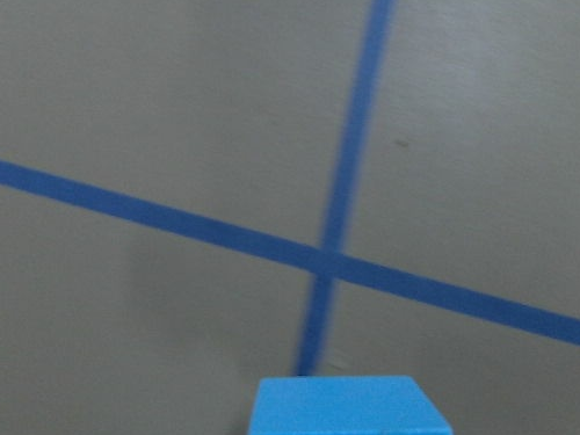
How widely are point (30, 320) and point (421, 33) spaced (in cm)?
20.8

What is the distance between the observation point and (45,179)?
0.761 feet

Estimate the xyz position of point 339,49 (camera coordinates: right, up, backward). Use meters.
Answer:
(0.022, 0.075, -0.235)

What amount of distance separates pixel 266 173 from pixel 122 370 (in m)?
0.10

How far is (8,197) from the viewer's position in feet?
0.76

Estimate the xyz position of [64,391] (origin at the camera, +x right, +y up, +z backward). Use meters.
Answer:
(-0.092, -0.071, -0.222)

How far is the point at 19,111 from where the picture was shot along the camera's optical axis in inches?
9.35

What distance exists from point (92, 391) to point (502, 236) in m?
0.18

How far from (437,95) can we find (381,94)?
0.081 feet

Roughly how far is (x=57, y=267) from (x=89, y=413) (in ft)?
0.20

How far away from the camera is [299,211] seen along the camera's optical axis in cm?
22.7

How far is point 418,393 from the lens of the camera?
15.3cm

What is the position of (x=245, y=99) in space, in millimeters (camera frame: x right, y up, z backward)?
(-20, 52, -234)

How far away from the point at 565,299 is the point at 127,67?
8.32 inches

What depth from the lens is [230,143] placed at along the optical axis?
0.23 meters

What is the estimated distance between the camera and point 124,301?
0.740ft

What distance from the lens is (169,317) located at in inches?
8.82

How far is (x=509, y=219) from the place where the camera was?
0.729 feet
